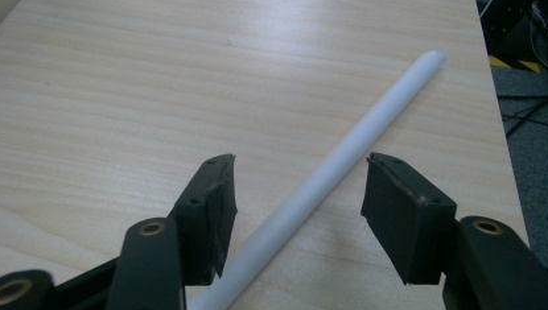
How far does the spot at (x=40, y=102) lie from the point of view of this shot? roughly 0.151 meters
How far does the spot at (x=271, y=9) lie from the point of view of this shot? roughly 0.189 meters
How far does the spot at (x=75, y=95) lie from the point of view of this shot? roughly 0.154 meters
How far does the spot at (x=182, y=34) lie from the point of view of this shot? roughly 0.176 meters
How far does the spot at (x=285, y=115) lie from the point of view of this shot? roughly 0.152 meters
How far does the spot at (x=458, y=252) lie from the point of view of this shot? roughly 0.064 meters
